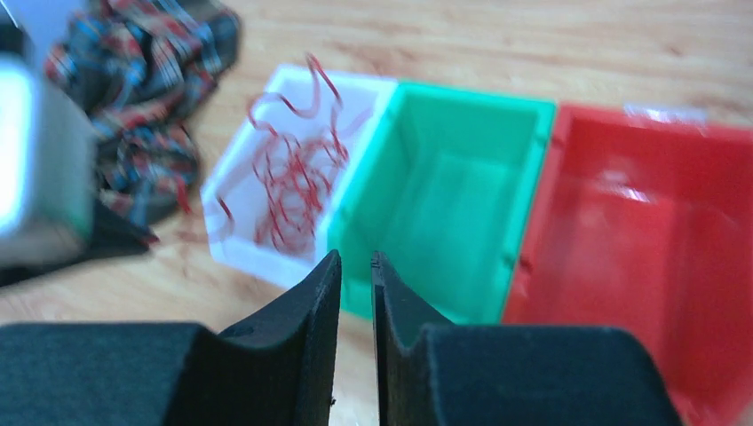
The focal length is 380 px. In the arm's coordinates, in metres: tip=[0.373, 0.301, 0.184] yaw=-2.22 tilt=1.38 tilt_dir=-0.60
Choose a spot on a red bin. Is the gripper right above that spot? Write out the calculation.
Red bin: at (636, 264)
Where the gripper would land: (419, 340)
Offset right in the picture ≈ 0.162 m
Offset up in the picture ≈ 0.048 m
Picture right, in the arm's axes = (cos(yaw), sin(yaw)) = (cos(-2.22), sin(-2.22)) = (-0.605, -0.797)
Picture up, in the arm's axes = (-sin(yaw), cos(yaw)) = (0.797, -0.605)
Move = offset right × picture right + offset up × picture up = 0.162 × (-0.605, -0.797) + 0.048 × (0.797, -0.605) = (-0.060, -0.158) m
Target = tip + move = (0.373, 0.301) + (-0.060, -0.158) = (0.313, 0.143) m
Length of the move = √((-0.060)² + (-0.158)²) = 0.169 m
Lined up (within 0.02 m)? 0.169 ≥ 0.02, so no
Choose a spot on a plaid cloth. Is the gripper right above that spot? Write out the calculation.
Plaid cloth: at (142, 58)
Where the gripper would land: (419, 340)
Offset right in the picture ≈ -0.296 m
Offset up in the picture ≈ 0.314 m
Picture right, in the arm's axes = (cos(yaw), sin(yaw)) = (cos(-2.22), sin(-2.22)) = (-0.605, -0.797)
Picture up, in the arm's axes = (-sin(yaw), cos(yaw)) = (0.797, -0.605)
Move = offset right × picture right + offset up × picture up = -0.296 × (-0.605, -0.797) + 0.314 × (0.797, -0.605) = (0.429, 0.046) m
Target = tip + move = (0.373, 0.301) + (0.429, 0.046) = (0.802, 0.347) m
Length of the move = √(0.429² + 0.046²) = 0.431 m
Lined up (within 0.02 m)? 0.431 ≥ 0.02, so no
